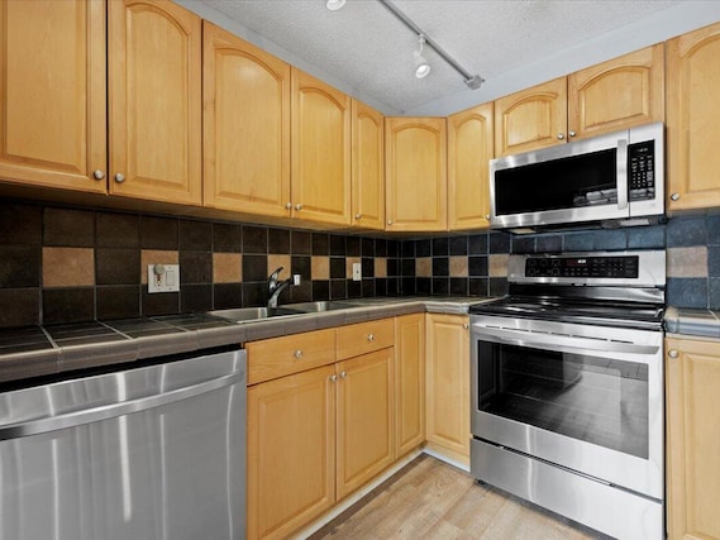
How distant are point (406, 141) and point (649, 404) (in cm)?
188

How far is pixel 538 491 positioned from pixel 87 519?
5.74ft

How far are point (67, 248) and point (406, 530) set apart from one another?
1.84 meters

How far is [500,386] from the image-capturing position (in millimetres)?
1768

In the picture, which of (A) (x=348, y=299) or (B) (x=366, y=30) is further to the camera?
(A) (x=348, y=299)

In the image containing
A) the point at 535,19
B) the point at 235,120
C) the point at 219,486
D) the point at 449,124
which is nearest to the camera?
the point at 219,486

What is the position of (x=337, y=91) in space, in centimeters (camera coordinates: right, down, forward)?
(-13, -100, 192)

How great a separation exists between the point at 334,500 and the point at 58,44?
1.98 m

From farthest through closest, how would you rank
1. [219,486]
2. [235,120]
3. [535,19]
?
[535,19] > [235,120] > [219,486]

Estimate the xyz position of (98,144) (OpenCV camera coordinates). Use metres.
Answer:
(-0.87, -0.42, 1.15)

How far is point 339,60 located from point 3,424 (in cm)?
226

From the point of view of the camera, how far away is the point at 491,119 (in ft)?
6.69

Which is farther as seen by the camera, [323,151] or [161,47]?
[323,151]

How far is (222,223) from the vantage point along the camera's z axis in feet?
5.86

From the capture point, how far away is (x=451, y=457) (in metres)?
2.00

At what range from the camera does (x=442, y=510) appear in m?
1.64

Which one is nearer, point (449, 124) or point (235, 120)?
point (235, 120)

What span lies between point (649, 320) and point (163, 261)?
210cm

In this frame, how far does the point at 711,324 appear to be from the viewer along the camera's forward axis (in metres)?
1.22

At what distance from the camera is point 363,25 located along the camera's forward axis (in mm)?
1822

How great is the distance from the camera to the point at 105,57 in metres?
1.16

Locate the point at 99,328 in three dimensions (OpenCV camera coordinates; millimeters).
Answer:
(-914, 205, 1219)

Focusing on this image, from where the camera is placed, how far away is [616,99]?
1621 mm
